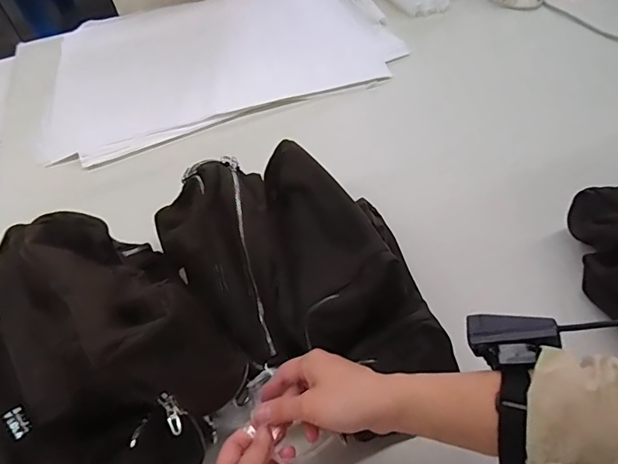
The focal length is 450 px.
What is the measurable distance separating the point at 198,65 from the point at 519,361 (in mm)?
827

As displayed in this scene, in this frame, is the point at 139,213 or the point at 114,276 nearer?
the point at 114,276

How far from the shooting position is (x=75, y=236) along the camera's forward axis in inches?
19.36

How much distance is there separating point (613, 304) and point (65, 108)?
0.996 metres

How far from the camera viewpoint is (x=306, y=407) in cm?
40.0

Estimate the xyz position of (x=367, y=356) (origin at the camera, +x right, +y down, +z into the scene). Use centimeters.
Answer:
(6.4, 12.9, 48.8)

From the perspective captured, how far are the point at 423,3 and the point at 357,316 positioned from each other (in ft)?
2.943

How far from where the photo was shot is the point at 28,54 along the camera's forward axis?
3.770 ft

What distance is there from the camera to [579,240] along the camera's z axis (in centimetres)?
61.5

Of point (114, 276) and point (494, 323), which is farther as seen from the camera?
point (114, 276)

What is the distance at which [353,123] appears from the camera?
2.807 ft

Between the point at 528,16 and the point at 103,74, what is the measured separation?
104.6 centimetres

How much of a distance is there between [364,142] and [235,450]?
0.577 meters

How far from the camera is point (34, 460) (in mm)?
442

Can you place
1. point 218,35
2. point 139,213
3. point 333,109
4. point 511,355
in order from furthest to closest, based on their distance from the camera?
point 218,35
point 333,109
point 139,213
point 511,355

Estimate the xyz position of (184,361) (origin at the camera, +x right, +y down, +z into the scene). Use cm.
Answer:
(-10.6, 10.9, 40.5)

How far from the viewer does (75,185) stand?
31.90 inches

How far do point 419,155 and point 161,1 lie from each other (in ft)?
3.019

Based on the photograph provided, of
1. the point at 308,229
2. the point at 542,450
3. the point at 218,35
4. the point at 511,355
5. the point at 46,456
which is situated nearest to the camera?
the point at 542,450

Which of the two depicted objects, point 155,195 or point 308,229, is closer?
point 308,229

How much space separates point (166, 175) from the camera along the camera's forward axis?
815 mm

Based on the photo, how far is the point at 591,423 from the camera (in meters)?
0.298

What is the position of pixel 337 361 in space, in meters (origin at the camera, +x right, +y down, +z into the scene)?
(0.027, 0.115, 0.418)
